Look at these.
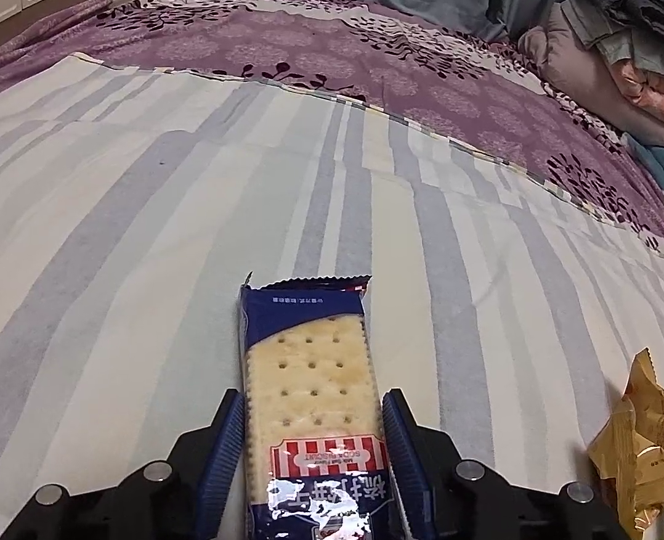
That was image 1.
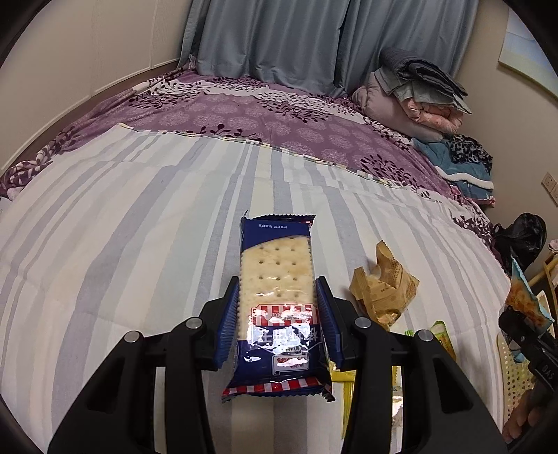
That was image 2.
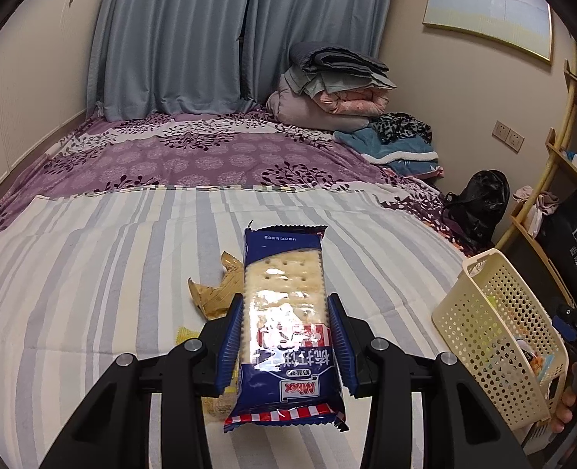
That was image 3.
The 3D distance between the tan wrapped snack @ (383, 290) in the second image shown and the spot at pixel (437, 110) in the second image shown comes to 132.6 cm.
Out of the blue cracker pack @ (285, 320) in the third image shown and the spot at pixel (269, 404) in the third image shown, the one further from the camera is the blue cracker pack @ (285, 320) in the third image shown.
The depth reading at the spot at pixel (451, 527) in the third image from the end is 5.9 cm.
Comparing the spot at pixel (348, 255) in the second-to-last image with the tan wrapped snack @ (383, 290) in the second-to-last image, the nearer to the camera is the tan wrapped snack @ (383, 290) in the second-to-last image.
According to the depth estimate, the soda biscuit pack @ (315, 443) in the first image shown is 10.0 cm from the camera.
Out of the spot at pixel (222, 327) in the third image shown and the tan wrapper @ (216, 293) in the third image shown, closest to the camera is the spot at pixel (222, 327) in the third image shown.
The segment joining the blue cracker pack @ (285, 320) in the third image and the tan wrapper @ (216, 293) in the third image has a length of 15.4 cm.
